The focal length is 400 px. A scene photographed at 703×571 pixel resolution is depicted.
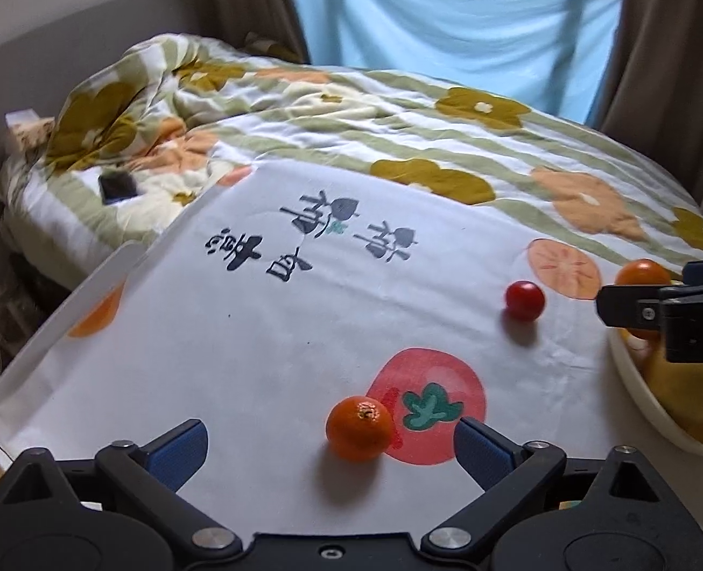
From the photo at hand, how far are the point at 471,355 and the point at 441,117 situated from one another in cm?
94.2

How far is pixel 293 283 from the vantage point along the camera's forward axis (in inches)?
12.31

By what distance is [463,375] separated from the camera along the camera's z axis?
0.260 metres

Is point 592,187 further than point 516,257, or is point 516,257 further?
point 592,187

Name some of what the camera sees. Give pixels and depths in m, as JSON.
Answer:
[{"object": "small orange mandarin", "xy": [359, 428], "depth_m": 0.203}, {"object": "cream bowl", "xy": [661, 416], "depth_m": 0.201}, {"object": "white printed tablecloth", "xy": [241, 335], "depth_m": 0.275}, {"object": "flowered quilt", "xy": [392, 120], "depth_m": 1.006}, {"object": "dark phone", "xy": [117, 185], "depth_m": 0.770}, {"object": "red cherry tomato", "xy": [524, 300], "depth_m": 0.287}]

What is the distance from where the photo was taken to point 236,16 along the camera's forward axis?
143.8cm

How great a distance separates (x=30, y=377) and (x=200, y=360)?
132mm

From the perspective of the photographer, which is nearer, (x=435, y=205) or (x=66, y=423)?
(x=66, y=423)

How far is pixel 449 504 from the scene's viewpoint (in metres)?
0.198

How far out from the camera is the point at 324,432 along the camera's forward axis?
0.228 metres

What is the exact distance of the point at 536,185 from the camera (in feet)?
2.631

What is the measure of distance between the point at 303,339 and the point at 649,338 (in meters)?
0.261

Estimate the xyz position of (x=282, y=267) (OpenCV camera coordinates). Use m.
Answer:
(-0.056, -0.015, 0.325)

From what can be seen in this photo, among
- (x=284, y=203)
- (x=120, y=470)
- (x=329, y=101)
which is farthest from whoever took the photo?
(x=329, y=101)

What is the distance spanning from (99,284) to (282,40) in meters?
1.647

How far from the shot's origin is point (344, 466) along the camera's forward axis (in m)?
0.213

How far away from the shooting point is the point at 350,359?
0.266m

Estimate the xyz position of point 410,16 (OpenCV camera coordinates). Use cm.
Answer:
(24.6, -108.2, 132.6)
